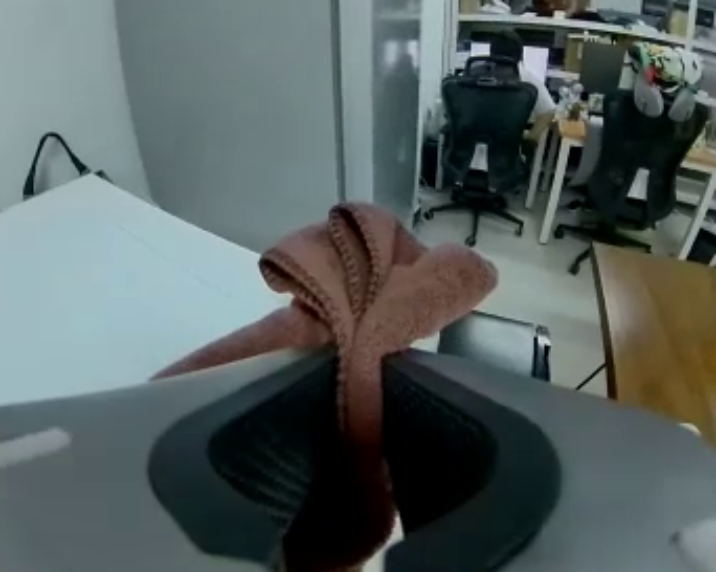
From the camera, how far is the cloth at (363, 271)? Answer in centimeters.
11.0
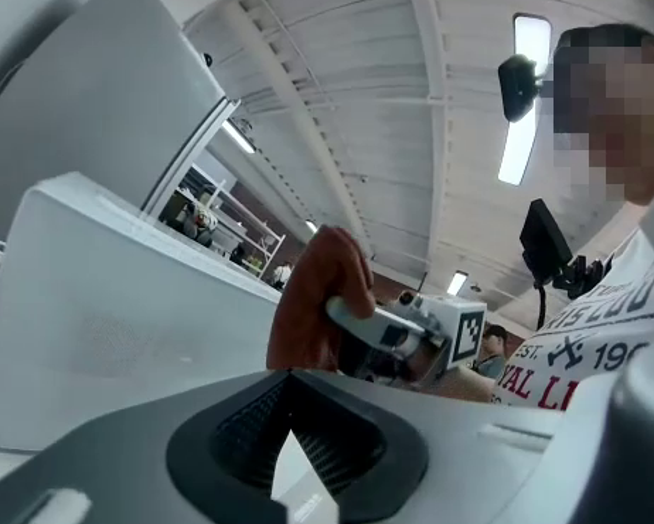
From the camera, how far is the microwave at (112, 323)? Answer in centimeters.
10.7
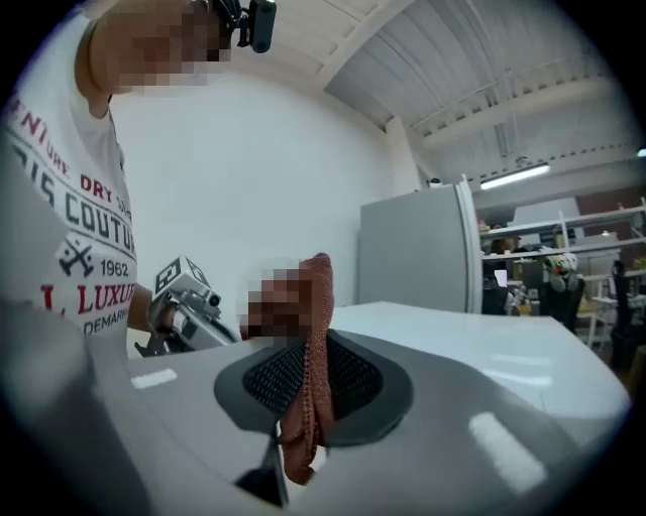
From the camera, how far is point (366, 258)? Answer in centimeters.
78.6
